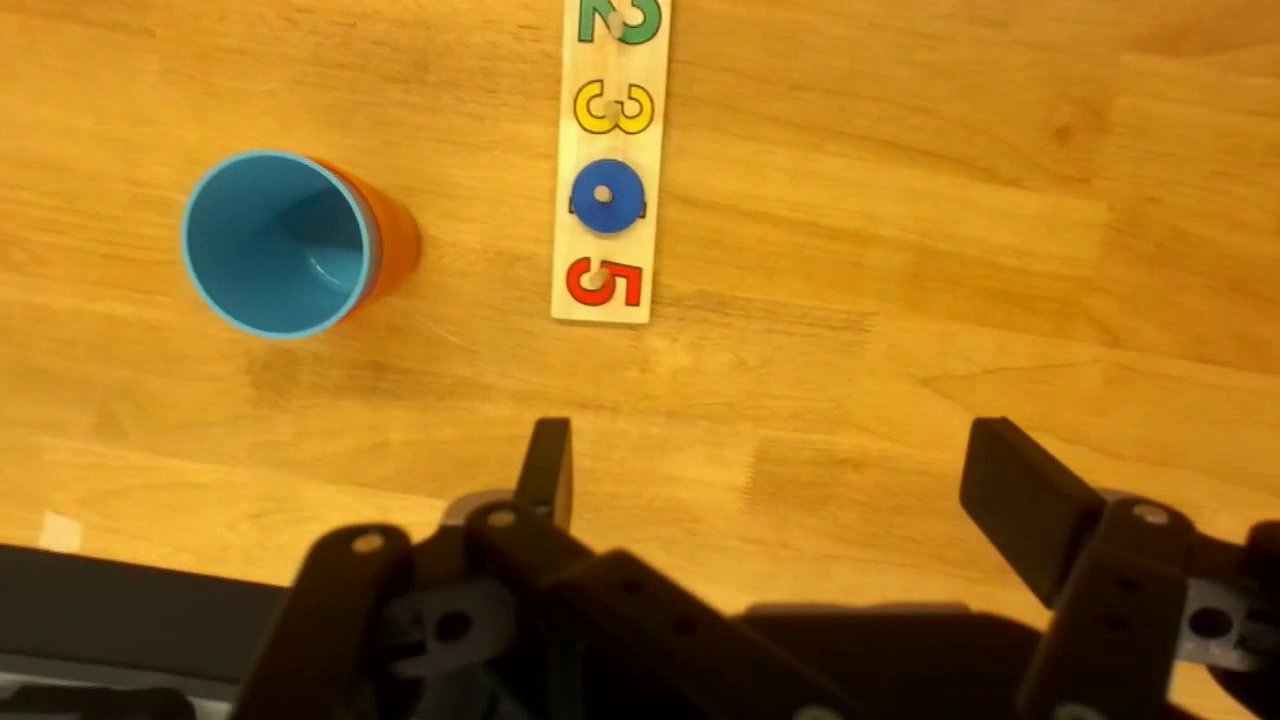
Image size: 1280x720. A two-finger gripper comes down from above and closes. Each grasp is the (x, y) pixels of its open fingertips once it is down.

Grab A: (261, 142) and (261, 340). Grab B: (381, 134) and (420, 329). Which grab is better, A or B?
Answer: A

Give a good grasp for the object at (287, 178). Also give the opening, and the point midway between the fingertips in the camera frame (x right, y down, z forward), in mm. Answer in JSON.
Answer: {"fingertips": [[355, 160], [373, 323]], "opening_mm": 90, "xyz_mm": [-155, -67, 409]}

